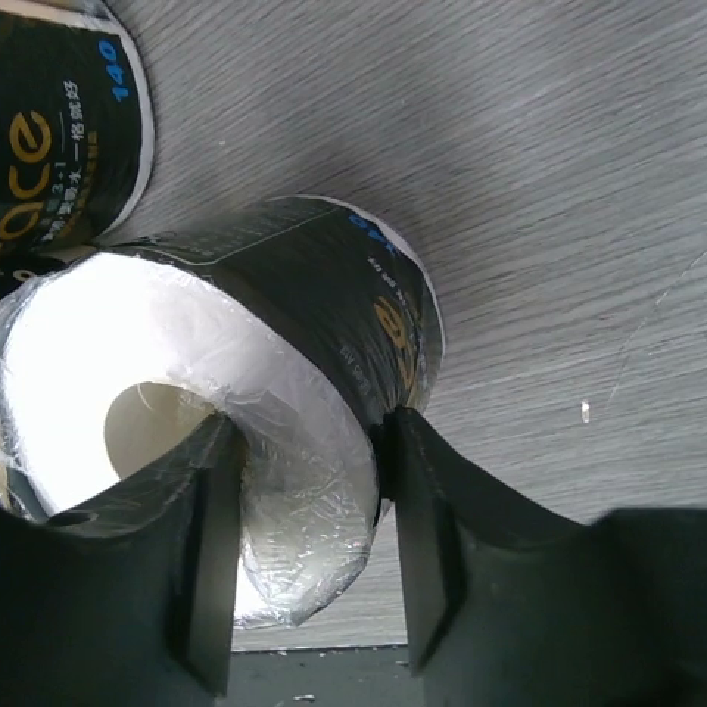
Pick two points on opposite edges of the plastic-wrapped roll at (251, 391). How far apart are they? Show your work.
Physical size ≈ 7.9 cm
Edge pixels: (38, 279), (373, 456)
Size in the image = √((373 - 38)² + (456 - 279)²) = 379 px
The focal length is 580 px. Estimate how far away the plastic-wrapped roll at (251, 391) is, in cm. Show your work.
Distance from the camera = focal length × physical size / size in the image = 580 × 7.9 / 379 = 12.1 cm
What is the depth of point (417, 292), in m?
0.18
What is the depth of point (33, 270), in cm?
20.9
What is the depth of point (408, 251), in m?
0.19
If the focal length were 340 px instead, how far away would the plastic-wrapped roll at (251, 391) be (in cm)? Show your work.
Distance from the camera = focal length × physical size / size in the image = 340 × 7.9 / 379 = 7.1 cm
